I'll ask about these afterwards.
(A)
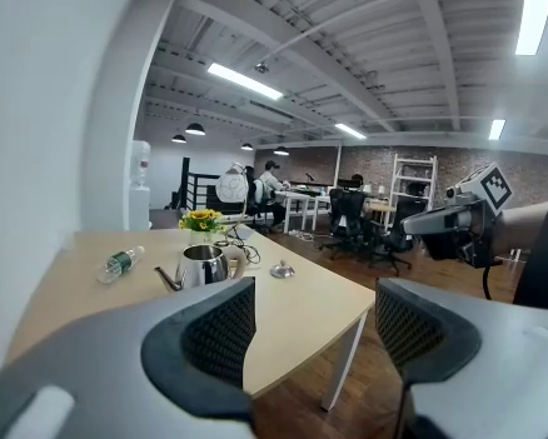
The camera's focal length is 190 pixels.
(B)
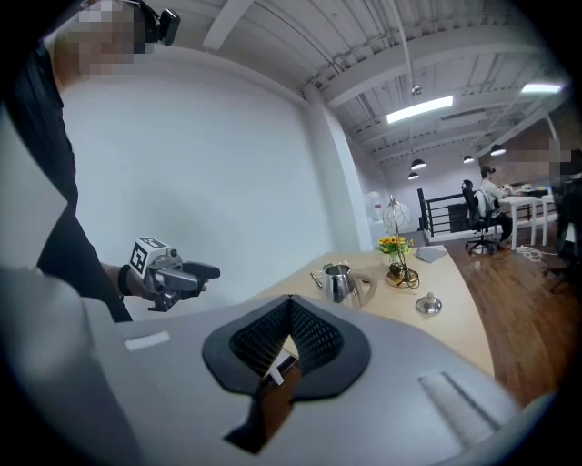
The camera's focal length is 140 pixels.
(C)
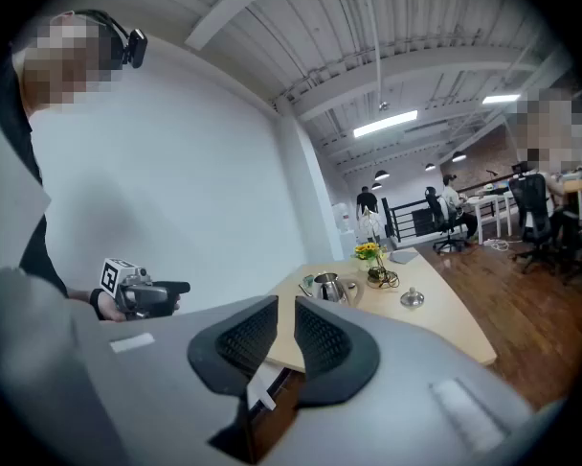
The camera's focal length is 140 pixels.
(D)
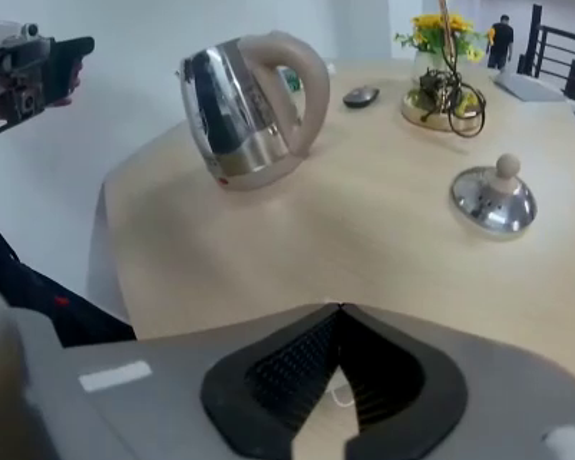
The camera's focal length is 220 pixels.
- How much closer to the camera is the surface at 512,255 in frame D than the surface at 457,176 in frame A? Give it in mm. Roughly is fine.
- 2858 millimeters
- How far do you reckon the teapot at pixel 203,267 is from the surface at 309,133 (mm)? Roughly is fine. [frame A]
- around 4981 millimeters
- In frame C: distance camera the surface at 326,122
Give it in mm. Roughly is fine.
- around 2373 millimeters
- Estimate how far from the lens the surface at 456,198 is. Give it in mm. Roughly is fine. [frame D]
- around 176 millimeters
